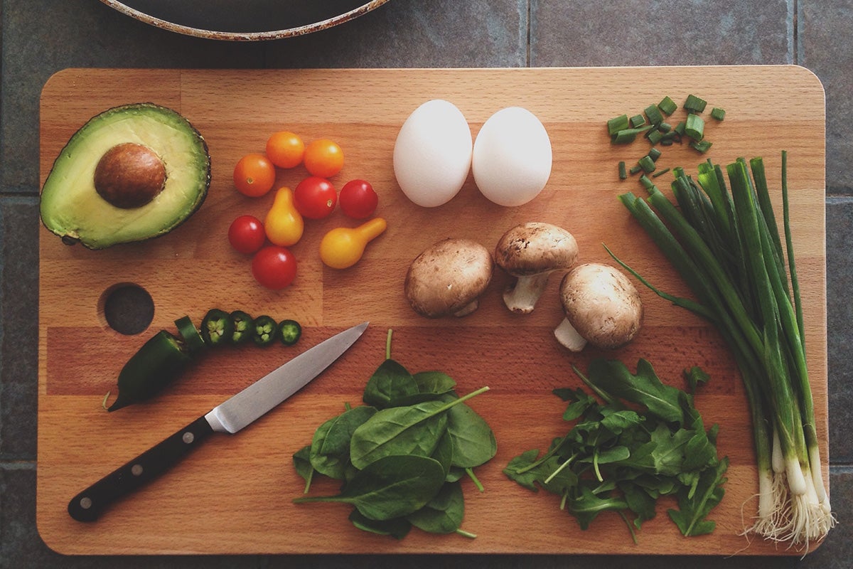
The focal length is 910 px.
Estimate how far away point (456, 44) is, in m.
0.530
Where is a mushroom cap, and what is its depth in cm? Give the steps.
Pixel: (448, 277)
Edges: (409, 302), (487, 250)
Size in pixels = sqrt((487 - 409)^2 + (302 - 250)^2) = 94 px
Real size: about 5.0 cm
Depth = focal length * real size / size in pixels = 910 * 5.0 / 94 = 48.4 cm
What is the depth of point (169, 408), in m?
0.508
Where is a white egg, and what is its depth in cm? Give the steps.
Pixel: (433, 153)
Edges: (424, 206), (441, 99)
Size in pixels = sqrt((441 - 424)^2 + (206 - 99)^2) = 108 px
Real size: about 5.7 cm
Depth = focal length * real size / size in pixels = 910 * 5.7 / 108 = 48.0 cm
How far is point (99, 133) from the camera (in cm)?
47.0
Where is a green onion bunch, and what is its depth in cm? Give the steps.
Pixel: (748, 326)
Edges: (700, 166), (813, 541)
Size in pixels = sqrt((813 - 700)^2 + (541 - 166)^2) = 392 px
Real size: about 21.2 cm
Depth = focal length * real size / size in pixels = 910 * 21.2 / 392 = 49.2 cm
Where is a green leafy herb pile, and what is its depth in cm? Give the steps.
Pixel: (630, 451)
Edges: (513, 458), (726, 461)
Size in pixels = sqrt((726 - 513)^2 + (461 - 458)^2) = 213 px
Real size: about 11.5 cm
Depth = focal length * real size / size in pixels = 910 * 11.5 / 213 = 49.1 cm
